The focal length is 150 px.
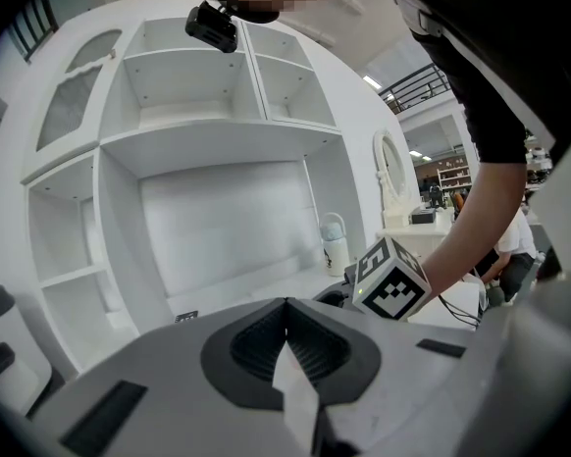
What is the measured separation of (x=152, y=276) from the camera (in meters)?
0.350

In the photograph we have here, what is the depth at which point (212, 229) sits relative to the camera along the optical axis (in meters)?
0.504

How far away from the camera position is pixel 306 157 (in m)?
0.637

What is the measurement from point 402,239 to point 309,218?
668 mm

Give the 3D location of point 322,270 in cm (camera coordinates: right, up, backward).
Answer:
(15.7, -17.8, -61.0)

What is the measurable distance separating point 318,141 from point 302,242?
42.8 centimetres

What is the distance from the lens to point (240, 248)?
0.550 metres

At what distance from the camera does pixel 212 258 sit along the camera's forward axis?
502mm

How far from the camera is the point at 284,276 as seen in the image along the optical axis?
0.599m

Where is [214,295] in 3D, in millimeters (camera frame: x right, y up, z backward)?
(-249, -238, -465)

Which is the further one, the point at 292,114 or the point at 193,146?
the point at 292,114

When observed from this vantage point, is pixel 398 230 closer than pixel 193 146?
No

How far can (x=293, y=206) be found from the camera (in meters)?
0.658

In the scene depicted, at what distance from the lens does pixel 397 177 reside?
123.5cm

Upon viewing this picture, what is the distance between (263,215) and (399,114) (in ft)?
15.374

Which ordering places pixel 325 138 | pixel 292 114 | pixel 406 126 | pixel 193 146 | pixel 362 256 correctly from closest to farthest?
1. pixel 362 256
2. pixel 193 146
3. pixel 325 138
4. pixel 292 114
5. pixel 406 126

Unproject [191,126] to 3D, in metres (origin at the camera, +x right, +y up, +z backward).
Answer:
(-0.204, 0.224, -0.252)

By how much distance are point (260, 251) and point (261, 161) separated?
37.4 centimetres

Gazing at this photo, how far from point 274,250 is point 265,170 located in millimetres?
342

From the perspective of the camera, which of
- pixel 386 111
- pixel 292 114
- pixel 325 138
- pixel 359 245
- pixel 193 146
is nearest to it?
pixel 193 146

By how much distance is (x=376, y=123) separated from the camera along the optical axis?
114.4 cm

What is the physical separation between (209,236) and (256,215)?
19.8 centimetres

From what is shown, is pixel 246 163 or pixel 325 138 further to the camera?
pixel 246 163
